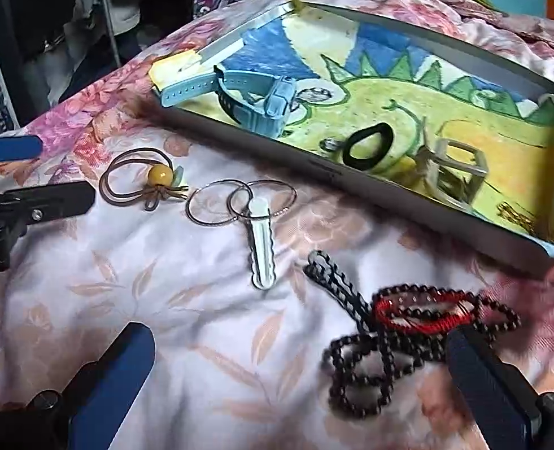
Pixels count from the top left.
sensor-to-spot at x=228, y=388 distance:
13.8 centimeters
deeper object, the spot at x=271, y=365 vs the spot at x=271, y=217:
the spot at x=271, y=217
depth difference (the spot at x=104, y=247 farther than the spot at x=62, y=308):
4.1 centimeters
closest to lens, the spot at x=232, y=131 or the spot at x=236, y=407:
the spot at x=236, y=407
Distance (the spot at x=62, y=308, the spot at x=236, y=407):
11.5 centimeters
